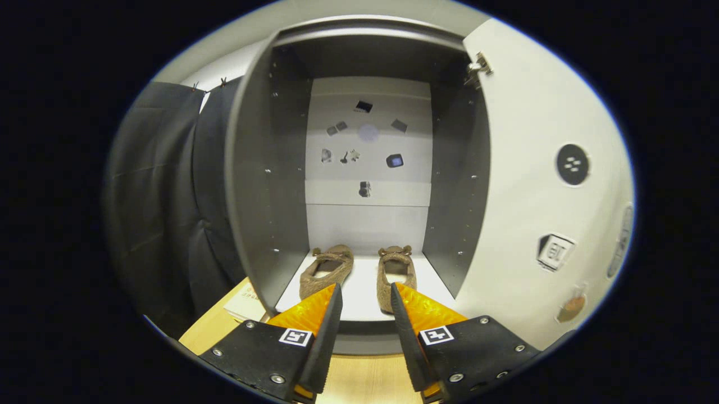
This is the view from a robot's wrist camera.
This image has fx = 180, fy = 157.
camera range to the point at <345, 283>: 14.0 inches
the cabinet at <264, 196> z distance from camera: 10.2 inches
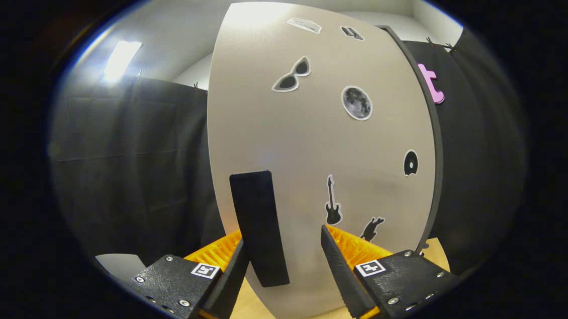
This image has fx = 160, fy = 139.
camera range to the shoe cabinet door at <311, 138>: 5.8 inches
the point at <319, 109> z distance from camera: 5.8 inches
